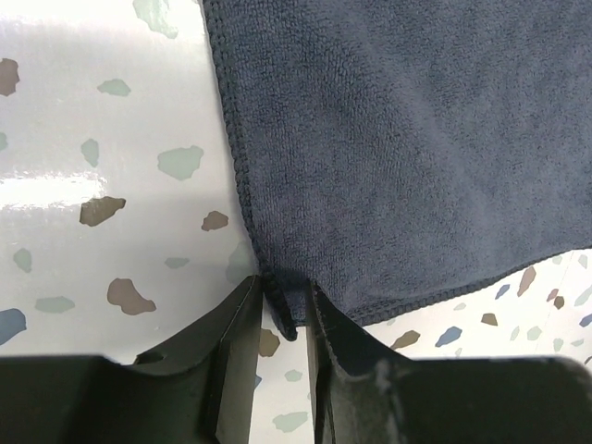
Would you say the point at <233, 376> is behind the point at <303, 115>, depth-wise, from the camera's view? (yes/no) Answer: no
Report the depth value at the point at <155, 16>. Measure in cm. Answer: 10.5cm
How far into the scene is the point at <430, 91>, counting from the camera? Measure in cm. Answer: 14.2cm
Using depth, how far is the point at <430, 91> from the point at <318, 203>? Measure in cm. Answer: 6.3cm
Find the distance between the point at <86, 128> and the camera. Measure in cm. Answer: 11.0cm
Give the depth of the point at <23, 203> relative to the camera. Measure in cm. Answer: 11.1cm
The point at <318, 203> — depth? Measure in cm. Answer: 14.2cm
